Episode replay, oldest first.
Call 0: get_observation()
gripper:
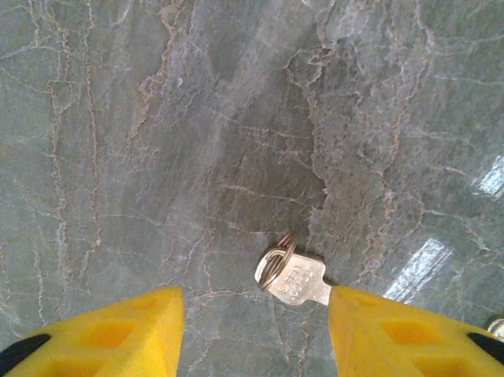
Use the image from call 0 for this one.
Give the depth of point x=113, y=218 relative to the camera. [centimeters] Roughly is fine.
12 cm
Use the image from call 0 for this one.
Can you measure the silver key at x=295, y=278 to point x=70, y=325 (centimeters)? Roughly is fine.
7 cm
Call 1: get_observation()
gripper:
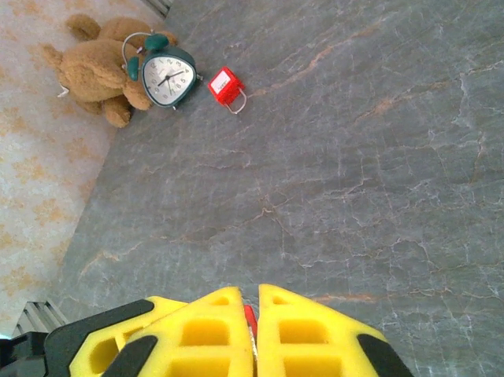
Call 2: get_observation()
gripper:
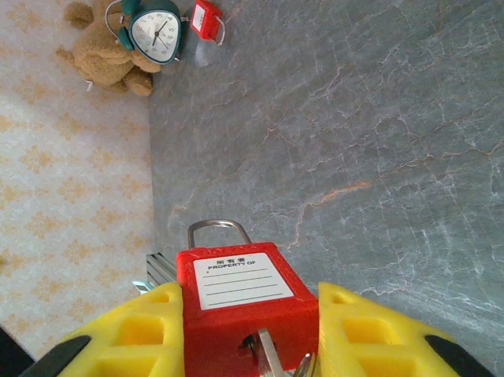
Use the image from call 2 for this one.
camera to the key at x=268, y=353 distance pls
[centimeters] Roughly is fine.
8 cm
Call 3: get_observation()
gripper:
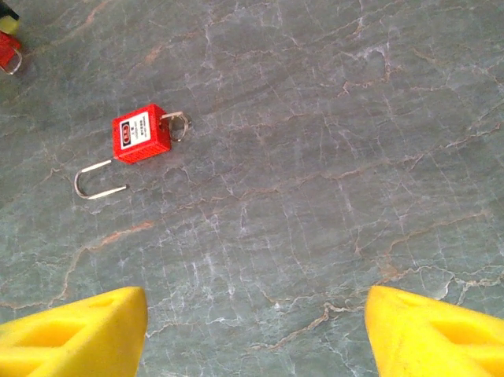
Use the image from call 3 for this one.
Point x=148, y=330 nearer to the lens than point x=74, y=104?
yep
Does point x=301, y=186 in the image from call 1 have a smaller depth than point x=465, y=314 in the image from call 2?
nope
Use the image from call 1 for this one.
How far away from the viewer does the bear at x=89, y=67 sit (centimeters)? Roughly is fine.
51 cm
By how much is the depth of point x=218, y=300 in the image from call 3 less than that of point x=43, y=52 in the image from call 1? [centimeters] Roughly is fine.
29 cm
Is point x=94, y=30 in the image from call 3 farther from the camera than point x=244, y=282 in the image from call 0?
yep
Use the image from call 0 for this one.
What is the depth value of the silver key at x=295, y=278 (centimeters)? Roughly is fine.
11 cm
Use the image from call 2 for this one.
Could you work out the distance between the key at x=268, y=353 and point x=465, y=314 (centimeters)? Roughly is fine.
17 cm
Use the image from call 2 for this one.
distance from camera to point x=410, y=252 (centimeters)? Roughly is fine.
21 cm
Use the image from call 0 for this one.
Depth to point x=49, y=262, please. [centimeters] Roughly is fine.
13 cm
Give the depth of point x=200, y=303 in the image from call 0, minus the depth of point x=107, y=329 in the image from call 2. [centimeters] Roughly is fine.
6 cm
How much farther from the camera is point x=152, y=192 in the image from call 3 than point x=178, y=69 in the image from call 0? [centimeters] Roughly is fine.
17 cm
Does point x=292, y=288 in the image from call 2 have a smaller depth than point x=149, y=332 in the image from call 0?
nope
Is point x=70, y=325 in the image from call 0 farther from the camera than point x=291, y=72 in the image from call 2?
nope
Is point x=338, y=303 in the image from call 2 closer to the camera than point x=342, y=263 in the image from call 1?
yep
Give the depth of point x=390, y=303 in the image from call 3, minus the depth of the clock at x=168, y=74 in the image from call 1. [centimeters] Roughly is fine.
-39 cm
